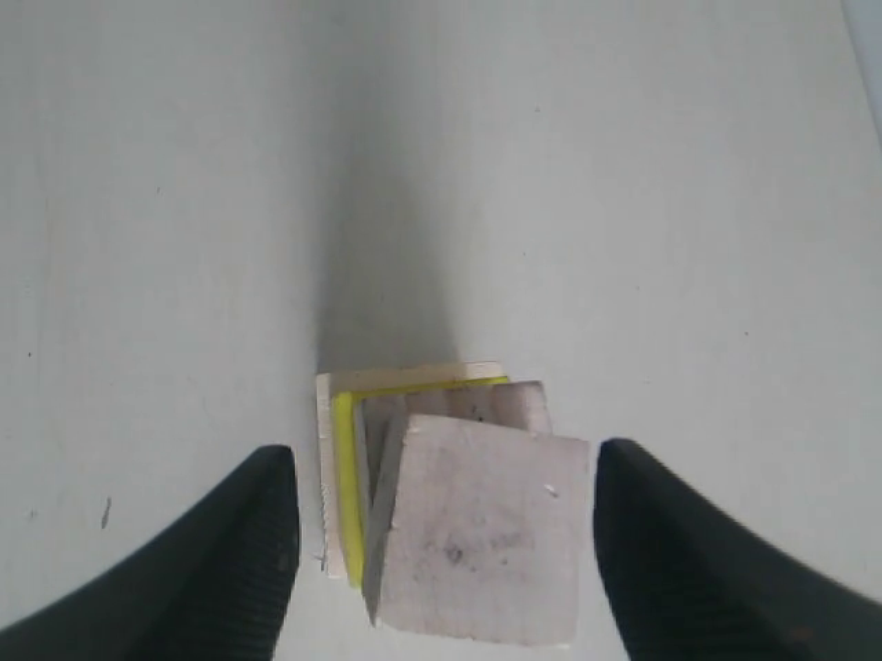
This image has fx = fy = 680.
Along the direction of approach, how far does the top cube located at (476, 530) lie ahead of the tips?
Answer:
0.4 inches
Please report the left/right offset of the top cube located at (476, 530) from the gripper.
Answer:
right: 0.2 inches
